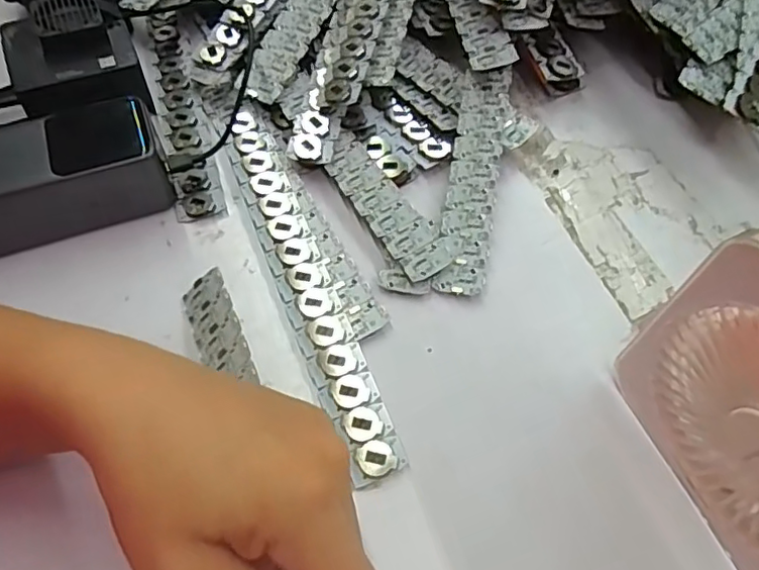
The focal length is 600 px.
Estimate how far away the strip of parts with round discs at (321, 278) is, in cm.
34.3
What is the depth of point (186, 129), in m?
0.400
